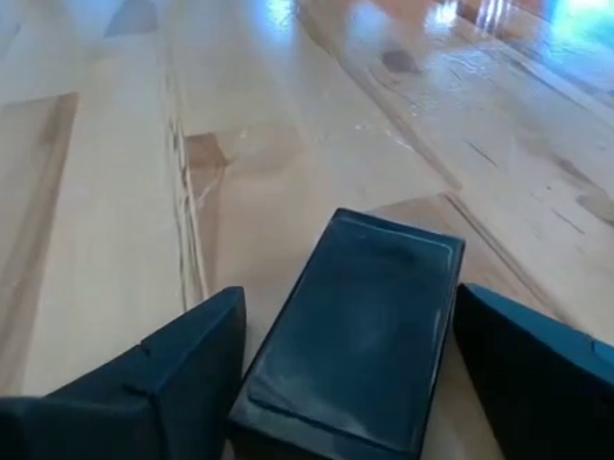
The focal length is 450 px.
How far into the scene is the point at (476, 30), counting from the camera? About 21.5 cm from the camera.
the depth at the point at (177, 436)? Its depth is about 6.5 cm.
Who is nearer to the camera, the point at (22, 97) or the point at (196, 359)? The point at (196, 359) is closer.
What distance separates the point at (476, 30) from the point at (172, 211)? Roughly 17.6 cm in a straight line.
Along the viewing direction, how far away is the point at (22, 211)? Close to 13.1 cm.
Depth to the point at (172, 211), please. The point at (172, 211) sits about 12.8 cm away.
